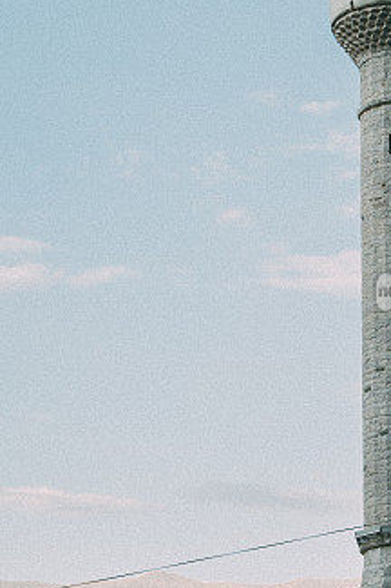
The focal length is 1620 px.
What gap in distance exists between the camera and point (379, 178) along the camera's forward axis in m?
26.1

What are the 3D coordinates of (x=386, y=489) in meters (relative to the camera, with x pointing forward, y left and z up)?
(24.83, -2.91, -2.98)

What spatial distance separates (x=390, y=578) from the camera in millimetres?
24305

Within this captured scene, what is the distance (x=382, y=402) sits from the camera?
25.2 m

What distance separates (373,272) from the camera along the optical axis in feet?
84.8

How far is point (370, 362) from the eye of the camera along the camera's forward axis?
25532 mm

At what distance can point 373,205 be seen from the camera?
85.6 feet

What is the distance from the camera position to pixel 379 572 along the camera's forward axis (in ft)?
80.1

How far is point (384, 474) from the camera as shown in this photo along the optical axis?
81.6ft

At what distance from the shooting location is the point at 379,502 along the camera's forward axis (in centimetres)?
2482
